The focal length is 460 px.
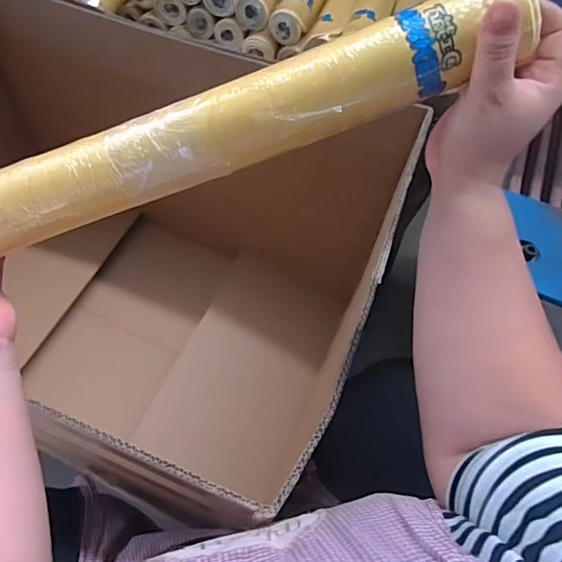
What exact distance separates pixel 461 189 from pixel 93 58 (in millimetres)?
987

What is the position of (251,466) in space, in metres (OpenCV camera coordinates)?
(-0.069, 0.417, 1.057)

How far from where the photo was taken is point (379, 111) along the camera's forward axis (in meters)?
0.32

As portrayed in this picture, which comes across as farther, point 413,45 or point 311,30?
point 311,30

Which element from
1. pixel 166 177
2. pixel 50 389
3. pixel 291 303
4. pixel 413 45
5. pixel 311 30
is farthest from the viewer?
pixel 291 303

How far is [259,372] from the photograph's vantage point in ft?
3.64

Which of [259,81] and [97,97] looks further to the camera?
[97,97]

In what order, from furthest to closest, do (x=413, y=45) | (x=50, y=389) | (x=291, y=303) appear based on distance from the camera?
(x=291, y=303)
(x=50, y=389)
(x=413, y=45)

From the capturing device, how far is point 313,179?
1.17 meters

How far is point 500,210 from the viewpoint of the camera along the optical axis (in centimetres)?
34.2

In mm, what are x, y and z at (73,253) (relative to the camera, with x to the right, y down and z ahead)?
(-506, -67, 1096)

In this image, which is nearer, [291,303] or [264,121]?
[264,121]

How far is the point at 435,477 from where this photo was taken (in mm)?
384

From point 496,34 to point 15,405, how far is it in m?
0.43

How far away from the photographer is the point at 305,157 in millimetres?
1149

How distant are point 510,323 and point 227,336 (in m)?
0.84

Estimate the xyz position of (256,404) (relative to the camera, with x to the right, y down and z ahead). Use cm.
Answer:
(-5.9, 28.8, 109.6)

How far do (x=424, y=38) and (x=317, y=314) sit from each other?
954 mm

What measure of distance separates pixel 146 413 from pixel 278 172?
665 millimetres

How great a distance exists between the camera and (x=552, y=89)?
1.016 feet

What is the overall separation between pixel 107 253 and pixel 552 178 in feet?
3.22

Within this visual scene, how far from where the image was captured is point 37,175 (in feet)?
1.07

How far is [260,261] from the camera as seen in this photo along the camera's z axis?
3.900ft
